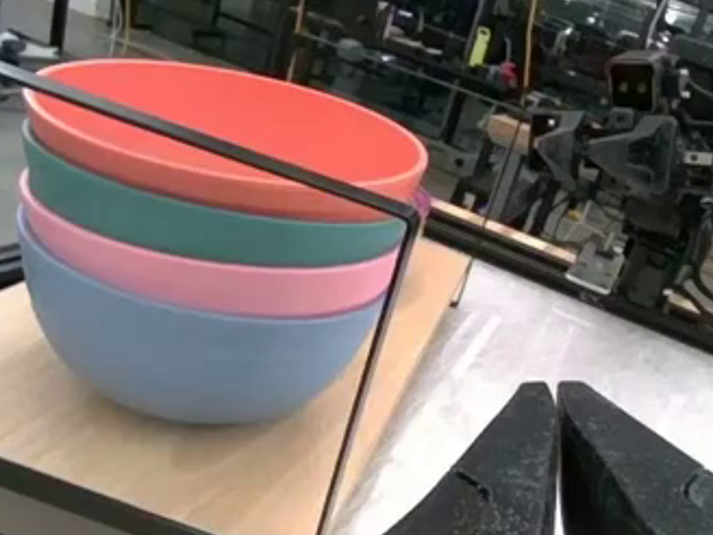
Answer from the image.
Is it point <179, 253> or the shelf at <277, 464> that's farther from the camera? the shelf at <277, 464>
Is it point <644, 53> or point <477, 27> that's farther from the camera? point <477, 27>
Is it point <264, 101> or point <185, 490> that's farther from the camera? point <264, 101>
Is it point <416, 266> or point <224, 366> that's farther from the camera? point <416, 266>
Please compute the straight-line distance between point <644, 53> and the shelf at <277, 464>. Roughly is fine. 19 inches
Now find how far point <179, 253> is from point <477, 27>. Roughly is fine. 156 inches
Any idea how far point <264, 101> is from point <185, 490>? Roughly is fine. 7 inches
